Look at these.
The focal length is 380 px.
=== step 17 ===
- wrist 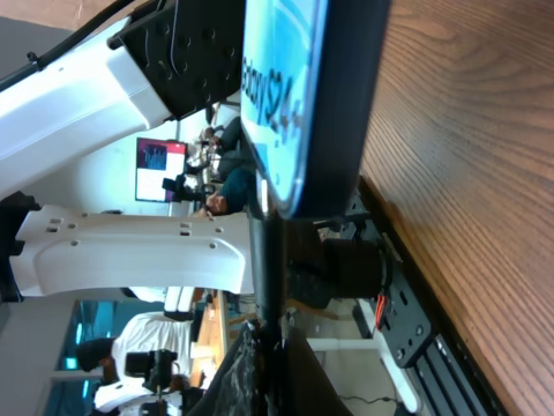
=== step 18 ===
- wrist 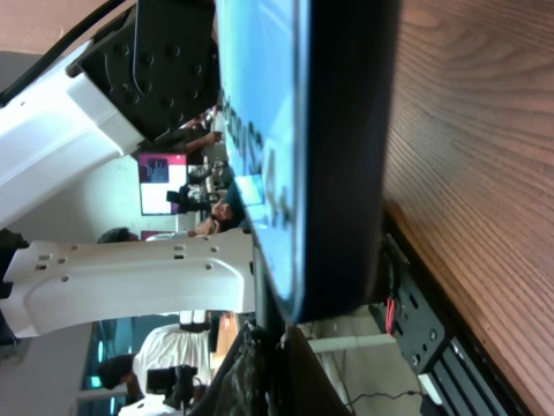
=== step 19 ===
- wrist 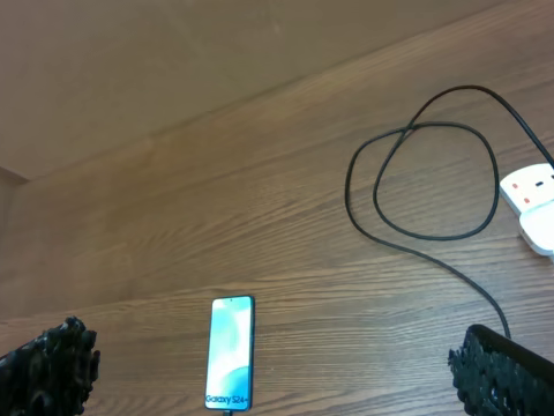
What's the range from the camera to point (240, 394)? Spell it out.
Fifty-two centimetres
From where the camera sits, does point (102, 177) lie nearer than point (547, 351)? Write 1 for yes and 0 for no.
0
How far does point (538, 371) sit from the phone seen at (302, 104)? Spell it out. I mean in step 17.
Thirty centimetres
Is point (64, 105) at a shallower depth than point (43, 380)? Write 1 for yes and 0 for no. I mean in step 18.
1
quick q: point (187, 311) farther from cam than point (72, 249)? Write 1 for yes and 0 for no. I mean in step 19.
0
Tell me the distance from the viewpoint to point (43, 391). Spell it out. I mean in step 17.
Three hundred eighty-one centimetres
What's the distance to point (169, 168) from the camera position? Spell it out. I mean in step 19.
Seventy-nine centimetres
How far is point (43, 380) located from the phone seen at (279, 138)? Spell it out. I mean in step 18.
Five hundred six centimetres
